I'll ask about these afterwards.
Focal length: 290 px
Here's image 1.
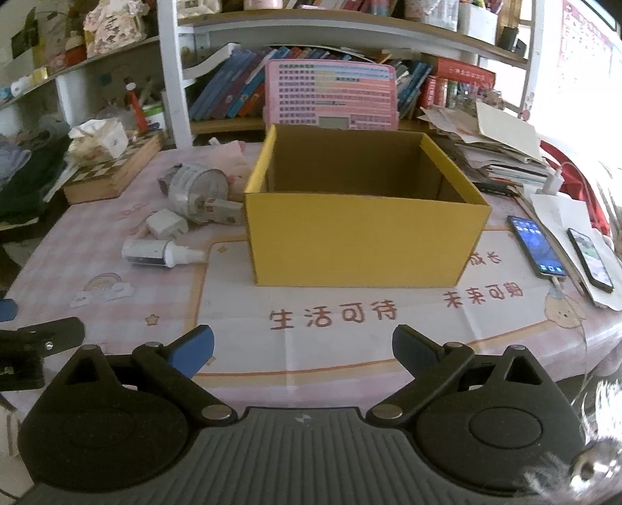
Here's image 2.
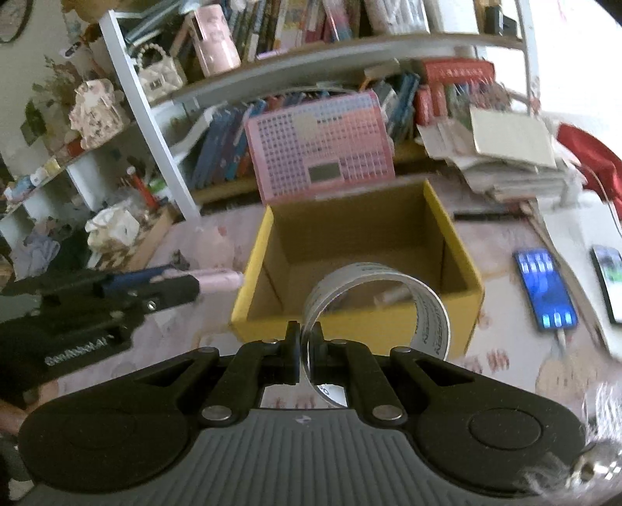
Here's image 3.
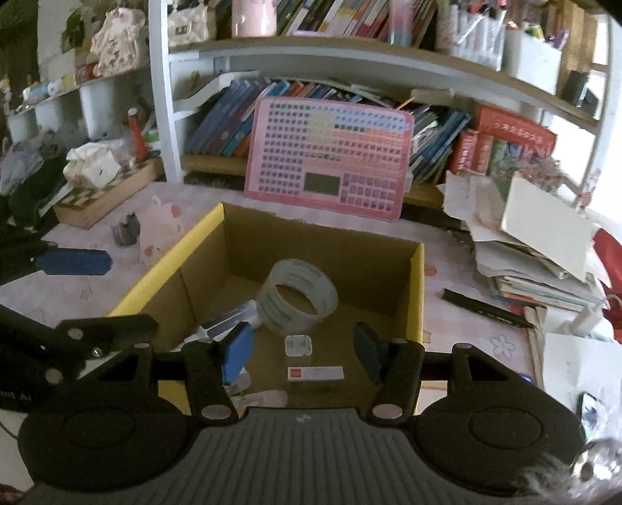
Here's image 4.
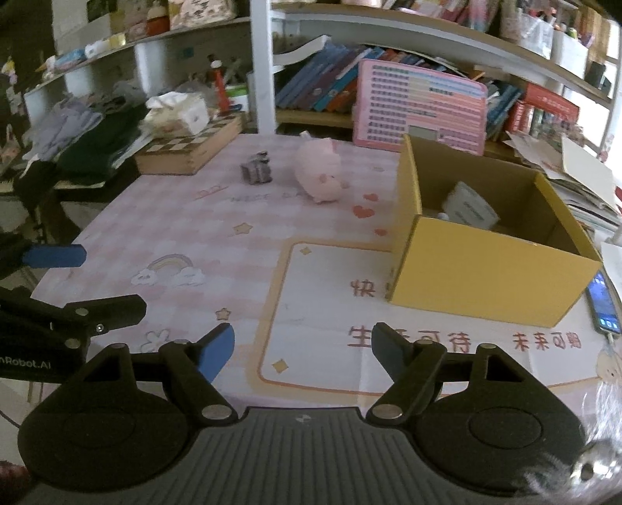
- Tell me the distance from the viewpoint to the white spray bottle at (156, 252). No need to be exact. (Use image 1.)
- ~315 millimetres
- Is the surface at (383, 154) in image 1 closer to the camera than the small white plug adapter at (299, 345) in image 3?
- no
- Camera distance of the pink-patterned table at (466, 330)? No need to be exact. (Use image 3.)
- ~331 millimetres
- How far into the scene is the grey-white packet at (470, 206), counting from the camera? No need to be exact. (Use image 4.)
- ~330 millimetres
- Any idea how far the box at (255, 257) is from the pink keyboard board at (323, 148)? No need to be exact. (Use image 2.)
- ~379 millimetres
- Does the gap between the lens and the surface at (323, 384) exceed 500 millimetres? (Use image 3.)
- no
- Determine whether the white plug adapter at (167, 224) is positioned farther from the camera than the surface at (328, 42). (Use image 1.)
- no
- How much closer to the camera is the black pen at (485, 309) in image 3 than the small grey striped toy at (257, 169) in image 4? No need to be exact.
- 111 millimetres
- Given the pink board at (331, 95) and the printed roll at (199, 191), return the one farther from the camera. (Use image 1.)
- the pink board
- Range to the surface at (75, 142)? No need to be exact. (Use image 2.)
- ~631 millimetres
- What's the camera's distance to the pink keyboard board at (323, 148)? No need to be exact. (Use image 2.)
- ~611 millimetres
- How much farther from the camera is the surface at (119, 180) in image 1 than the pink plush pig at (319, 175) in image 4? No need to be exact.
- 70 millimetres
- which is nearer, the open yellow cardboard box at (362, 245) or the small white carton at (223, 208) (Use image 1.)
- the open yellow cardboard box
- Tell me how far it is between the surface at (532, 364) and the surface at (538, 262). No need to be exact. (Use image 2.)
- ~169 millimetres
